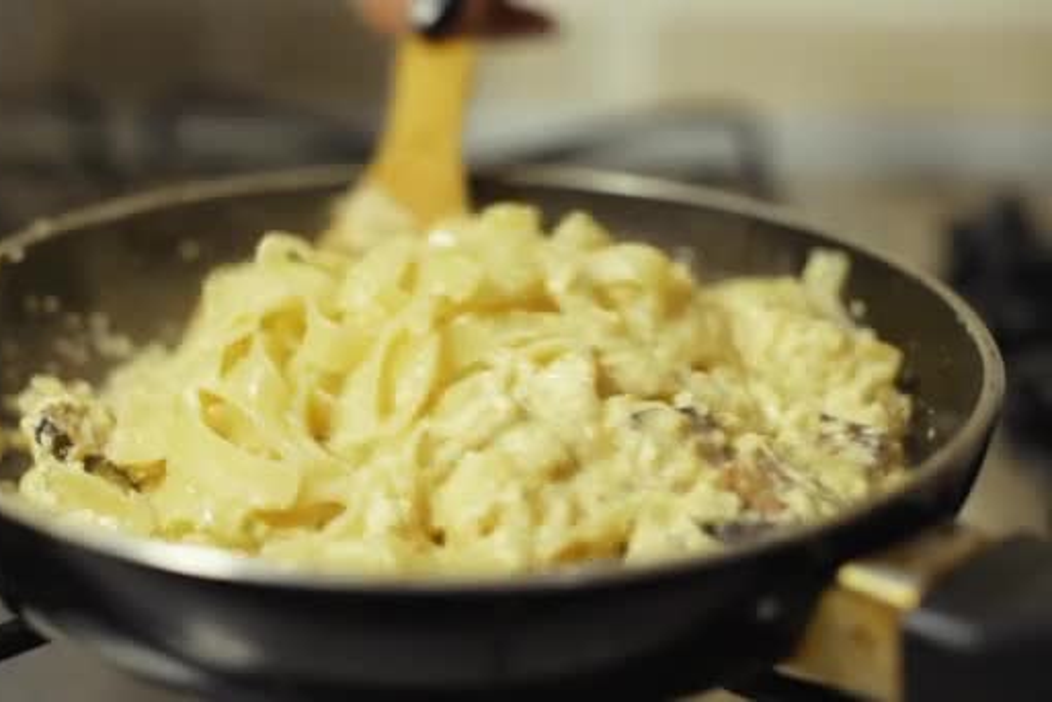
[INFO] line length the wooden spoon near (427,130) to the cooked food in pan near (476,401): 0.16 meters
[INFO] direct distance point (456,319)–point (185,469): 0.08 meters
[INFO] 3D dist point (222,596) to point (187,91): 0.50 meters
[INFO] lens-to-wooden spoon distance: 0.72 meters
